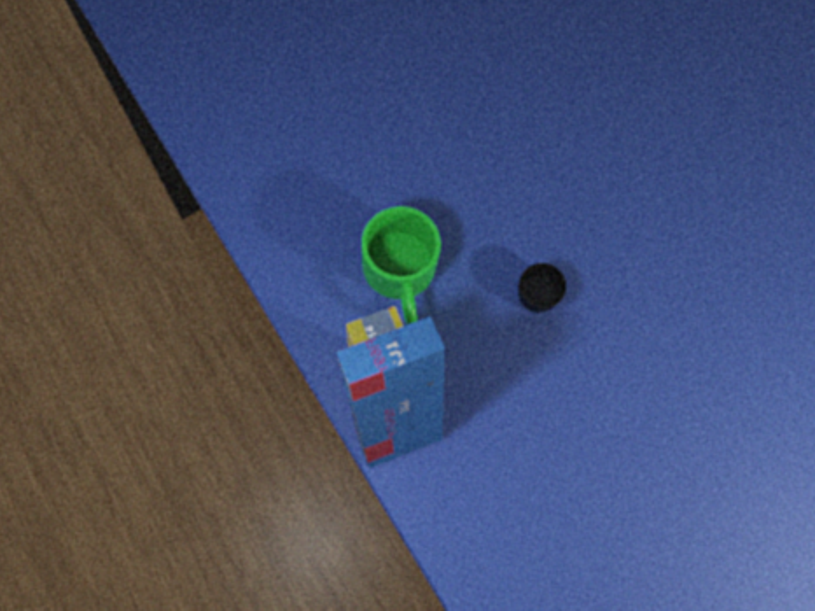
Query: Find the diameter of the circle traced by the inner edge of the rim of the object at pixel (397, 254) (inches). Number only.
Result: 2.7
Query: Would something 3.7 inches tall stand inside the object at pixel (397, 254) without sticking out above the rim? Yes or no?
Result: no
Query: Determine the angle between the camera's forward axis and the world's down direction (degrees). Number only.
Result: 17
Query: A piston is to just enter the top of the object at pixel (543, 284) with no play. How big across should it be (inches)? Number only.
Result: 1.8
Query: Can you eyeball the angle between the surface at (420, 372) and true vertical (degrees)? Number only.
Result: 11
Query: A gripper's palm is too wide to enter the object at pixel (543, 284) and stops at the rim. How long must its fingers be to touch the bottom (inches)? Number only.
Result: 1.1
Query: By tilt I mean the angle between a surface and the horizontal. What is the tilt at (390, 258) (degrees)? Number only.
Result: 0
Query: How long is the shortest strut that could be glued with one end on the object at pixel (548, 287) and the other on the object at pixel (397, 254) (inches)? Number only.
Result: 3.3
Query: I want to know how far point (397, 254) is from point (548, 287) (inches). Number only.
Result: 6.3
